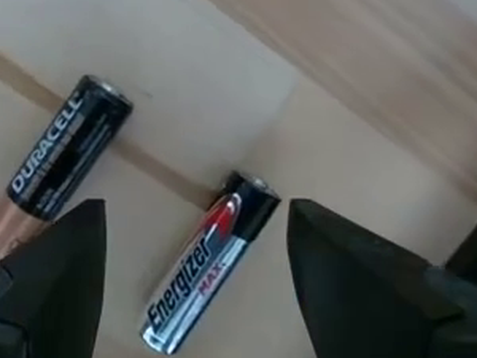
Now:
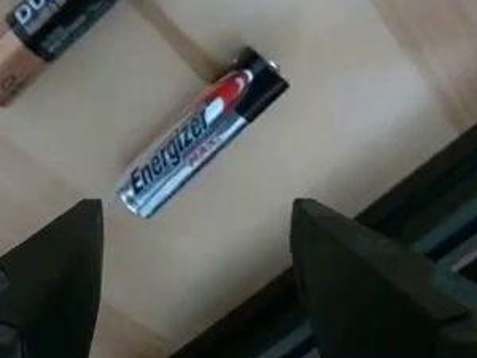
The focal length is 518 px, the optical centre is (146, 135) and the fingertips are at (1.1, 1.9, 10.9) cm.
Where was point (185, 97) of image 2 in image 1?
[186, 229]
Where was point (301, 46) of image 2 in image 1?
[285, 160]
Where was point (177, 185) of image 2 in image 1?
[194, 316]
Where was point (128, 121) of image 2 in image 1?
[137, 262]
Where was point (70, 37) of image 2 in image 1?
[62, 196]
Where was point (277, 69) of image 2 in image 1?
[265, 187]
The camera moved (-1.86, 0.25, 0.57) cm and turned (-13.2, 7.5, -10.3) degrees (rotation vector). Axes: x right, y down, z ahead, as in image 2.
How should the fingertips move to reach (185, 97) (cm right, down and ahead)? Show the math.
In image 1: (186, 229)
Lens distortion: small
Without the rotation = (186, 229) rotated by (13.2, -7.5, 10.3) degrees = (112, 109)
Disparity in x = 112 - 185 = -73 px
Pixels from centre = 112 - 146 = -34 px
Depth = (focal length * move right - pixels from centre * move ahead) / disparity = (518 * (-1.86) - (-34) * 0.57) / (-73) = (-963.48 - (-19.38)) / (-73) = -944.1 / (-73) = 12.9 cm
Right of the camera = (x - centre x) * depth / focal length = (185 - 146) * 12.9 / 518 = 1.0 cm
Down from the camera = (y - centre y) * depth / focal length = (97 - 135) * 12.9 / 518 = -0.9 cm
From the fingertips = (right, down, depth) - fingertips = (1.0, -0.9, 12.9) - (1.1, 1.9, 10.9) = (-0.1, -2.8, 2.0) cm
Is that point where the fingertips would close? no
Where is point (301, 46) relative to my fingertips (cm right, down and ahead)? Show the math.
In image 1: (285, 160)
Lens distortion: small
Without the rotation = (285, 160) rotated by (13.2, -7.5, 10.3) degrees = (220, 59)
Disparity in x = 220 - 301 = -81 px
Pixels from centre = 220 - 146 = 74 px
Depth = (focal length * move right - pixels from centre * move ahead) / disparity = (518 * (-1.86) - 74 * 0.57) / (-81) = (-963.48 - 42.18) / (-81) = -1005.66 / (-81) = 12.4 cm
Right of the camera = (x - centre x) * depth / focal length = (301 - 146) * 12.4 / 518 = 3.7 cm
Down from the camera = (y - centre y) * depth / focal length = (46 - 135) * 12.4 / 518 = -2.1 cm
From the fingertips = (right, down, depth) - fingertips = (3.7, -2.1, 12.4) - (1.1, 1.9, 10.9) = (2.6, -4.0, 1.5) cm
Is that point where the fingertips would close? no
